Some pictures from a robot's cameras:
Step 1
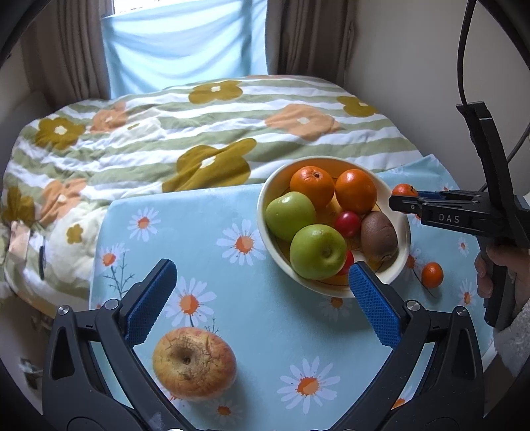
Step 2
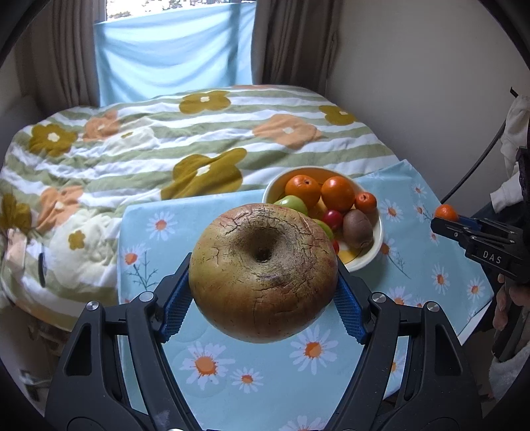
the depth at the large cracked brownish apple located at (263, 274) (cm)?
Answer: 7.2
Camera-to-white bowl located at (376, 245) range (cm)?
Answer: 26.8
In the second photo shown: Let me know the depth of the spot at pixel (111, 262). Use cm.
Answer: 41.4
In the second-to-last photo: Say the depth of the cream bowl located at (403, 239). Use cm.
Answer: 21.2
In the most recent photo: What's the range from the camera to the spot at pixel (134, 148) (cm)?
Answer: 67.9
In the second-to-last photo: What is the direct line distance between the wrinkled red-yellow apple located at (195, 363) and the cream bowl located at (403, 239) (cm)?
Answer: 25.9
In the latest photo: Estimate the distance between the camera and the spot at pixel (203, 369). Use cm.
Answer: 17.3
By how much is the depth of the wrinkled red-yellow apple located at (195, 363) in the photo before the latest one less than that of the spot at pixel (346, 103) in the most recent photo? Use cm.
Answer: 107.4
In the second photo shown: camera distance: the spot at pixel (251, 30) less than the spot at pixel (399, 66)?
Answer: Nope
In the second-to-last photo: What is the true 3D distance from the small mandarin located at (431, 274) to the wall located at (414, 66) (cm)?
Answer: 101.8
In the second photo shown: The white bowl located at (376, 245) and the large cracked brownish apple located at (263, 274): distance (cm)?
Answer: 26.1
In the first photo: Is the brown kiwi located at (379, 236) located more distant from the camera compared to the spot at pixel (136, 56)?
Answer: Nope
